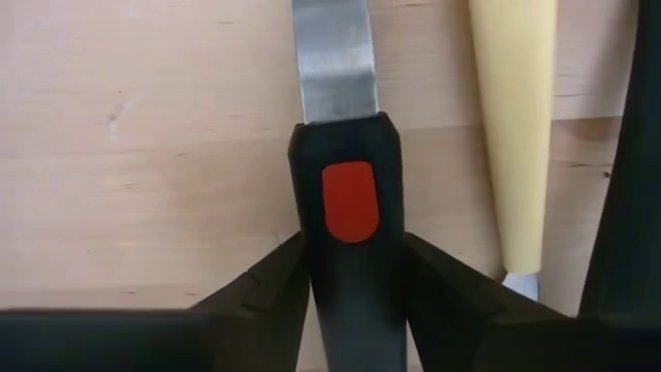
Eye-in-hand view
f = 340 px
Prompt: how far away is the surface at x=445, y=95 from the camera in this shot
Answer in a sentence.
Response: Seen from the camera, the surface at x=445, y=95 lies at a depth of 98 millimetres.

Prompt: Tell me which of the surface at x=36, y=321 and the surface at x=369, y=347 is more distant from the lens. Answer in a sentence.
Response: Out of the surface at x=36, y=321 and the surface at x=369, y=347, the one further from the camera is the surface at x=369, y=347.

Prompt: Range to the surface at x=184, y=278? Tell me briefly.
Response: The surface at x=184, y=278 sits 111 millimetres from the camera.

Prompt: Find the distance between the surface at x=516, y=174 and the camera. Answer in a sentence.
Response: In this image, the depth of the surface at x=516, y=174 is roughly 96 millimetres.

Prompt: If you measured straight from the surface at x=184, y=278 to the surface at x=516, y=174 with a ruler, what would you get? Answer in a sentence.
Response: As the crow flies, the surface at x=184, y=278 to the surface at x=516, y=174 is 109 millimetres.

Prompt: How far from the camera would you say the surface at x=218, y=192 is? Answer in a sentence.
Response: The surface at x=218, y=192 has a depth from the camera of 104 millimetres.

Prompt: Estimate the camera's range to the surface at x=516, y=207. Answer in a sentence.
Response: The camera is separated from the surface at x=516, y=207 by 98 millimetres.

